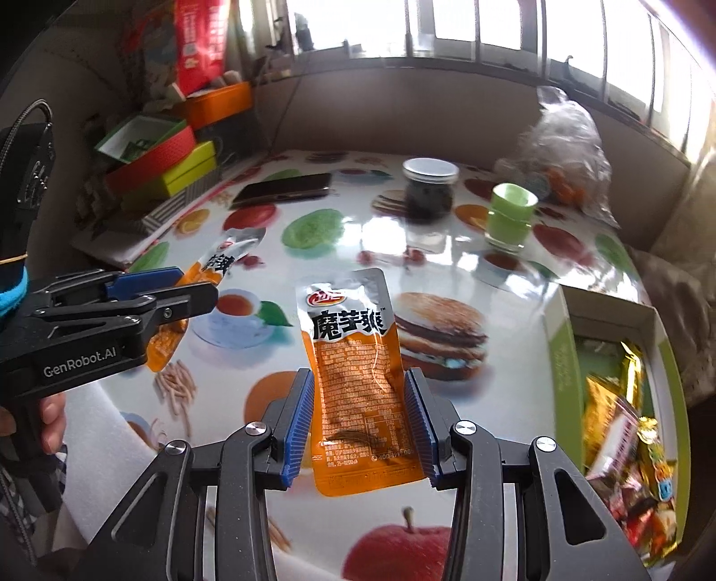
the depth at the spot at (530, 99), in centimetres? 34.0 centimetres
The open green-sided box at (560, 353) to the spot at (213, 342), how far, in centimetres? 29.2 centimetres
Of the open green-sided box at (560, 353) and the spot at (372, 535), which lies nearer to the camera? The spot at (372, 535)
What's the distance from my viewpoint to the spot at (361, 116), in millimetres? 500 millimetres
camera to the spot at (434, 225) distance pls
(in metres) 0.318 metres
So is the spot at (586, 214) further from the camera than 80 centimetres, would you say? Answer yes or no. No
